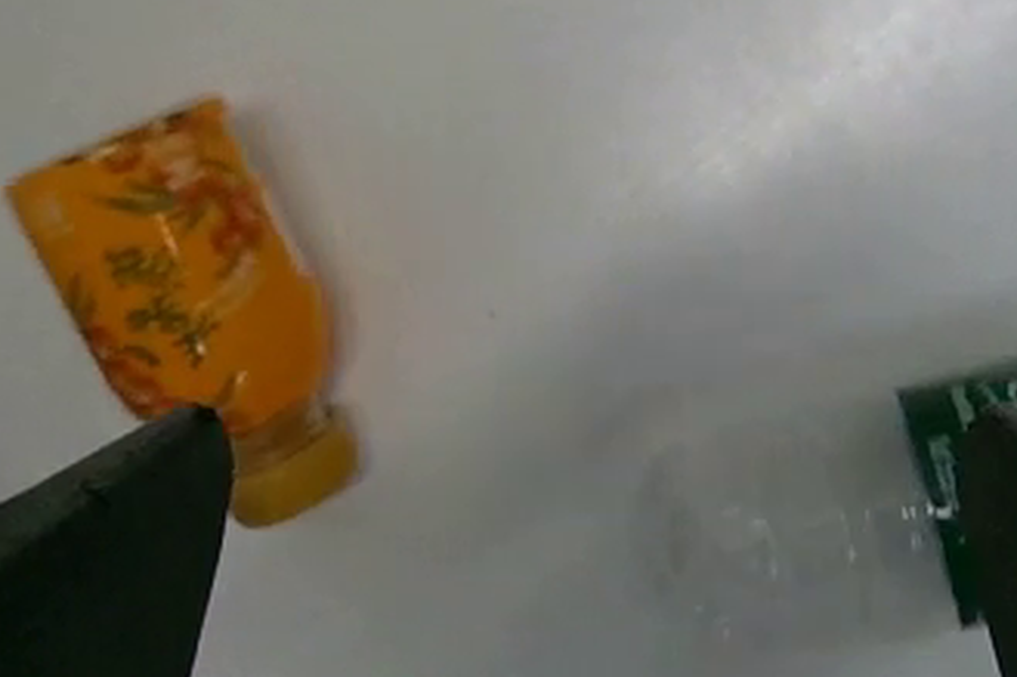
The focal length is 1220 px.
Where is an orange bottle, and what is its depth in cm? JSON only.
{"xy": [193, 295], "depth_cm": 31.3}
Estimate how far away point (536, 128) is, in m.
0.36
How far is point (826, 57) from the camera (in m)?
0.35
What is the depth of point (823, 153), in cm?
35.0
